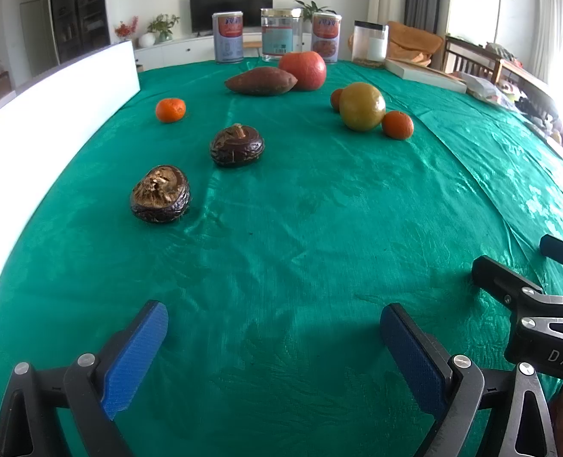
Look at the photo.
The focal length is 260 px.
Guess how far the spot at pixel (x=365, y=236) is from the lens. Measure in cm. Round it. The depth is 15 cm.
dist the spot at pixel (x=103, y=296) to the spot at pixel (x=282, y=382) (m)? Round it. It's about 0.10 m.
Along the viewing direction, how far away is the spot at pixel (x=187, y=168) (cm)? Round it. Looks like 19 cm.
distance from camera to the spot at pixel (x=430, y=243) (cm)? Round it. The camera is 14 cm from the spot at pixel (x=430, y=243).
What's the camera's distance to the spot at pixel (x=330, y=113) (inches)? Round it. The depth is 11 in.
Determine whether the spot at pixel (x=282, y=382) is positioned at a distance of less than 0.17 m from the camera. yes
